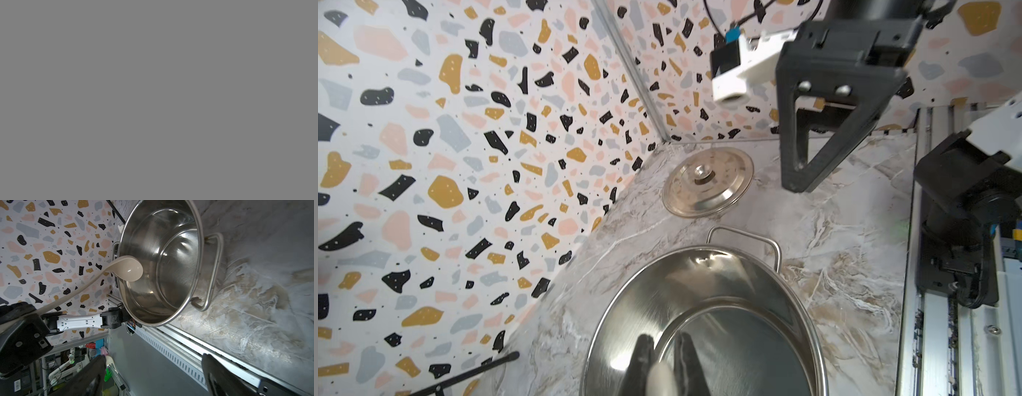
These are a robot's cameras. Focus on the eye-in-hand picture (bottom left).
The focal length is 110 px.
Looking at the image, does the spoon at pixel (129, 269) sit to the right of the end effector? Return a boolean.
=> false
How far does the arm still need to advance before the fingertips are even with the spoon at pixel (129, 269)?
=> Approx. 0.223 m.
